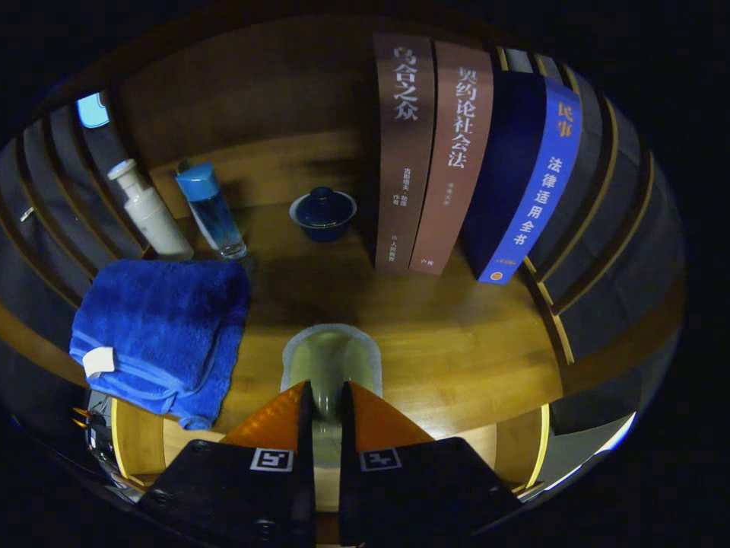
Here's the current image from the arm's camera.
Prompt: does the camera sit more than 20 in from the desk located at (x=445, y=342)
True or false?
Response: false

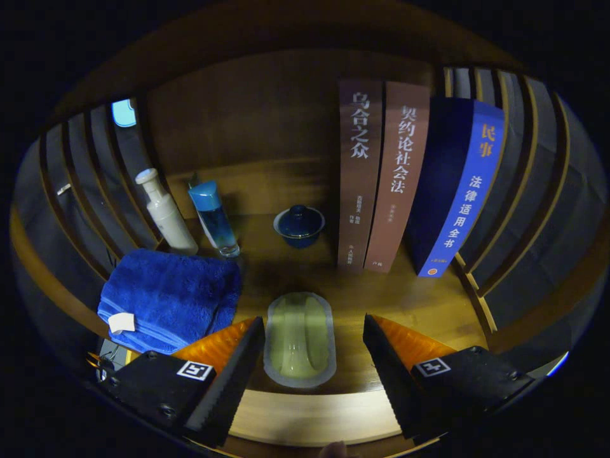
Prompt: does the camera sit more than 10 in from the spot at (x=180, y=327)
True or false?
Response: false

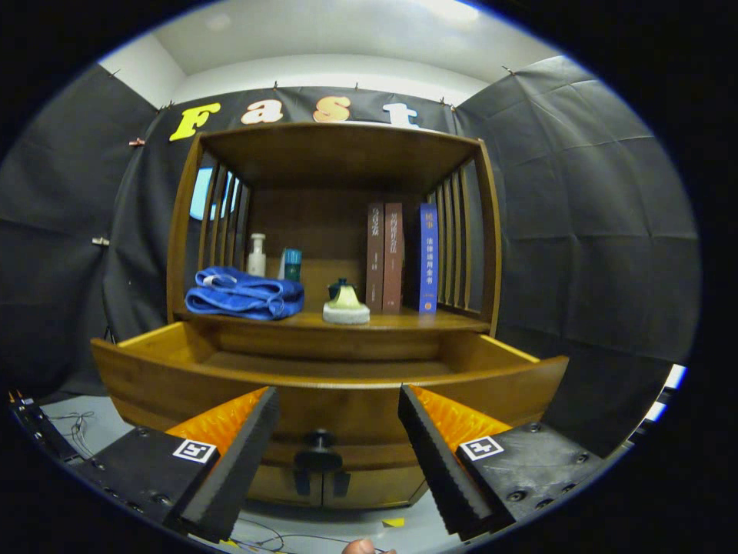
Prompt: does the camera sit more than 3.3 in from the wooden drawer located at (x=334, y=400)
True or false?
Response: true

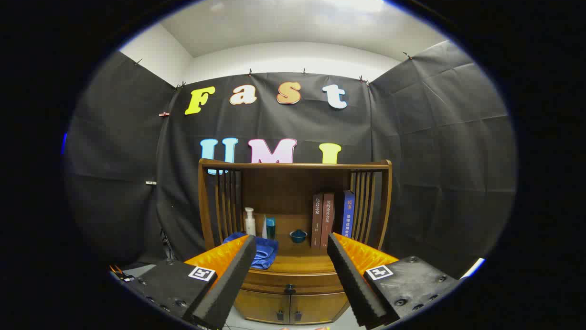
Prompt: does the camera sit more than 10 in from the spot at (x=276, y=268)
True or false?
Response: true

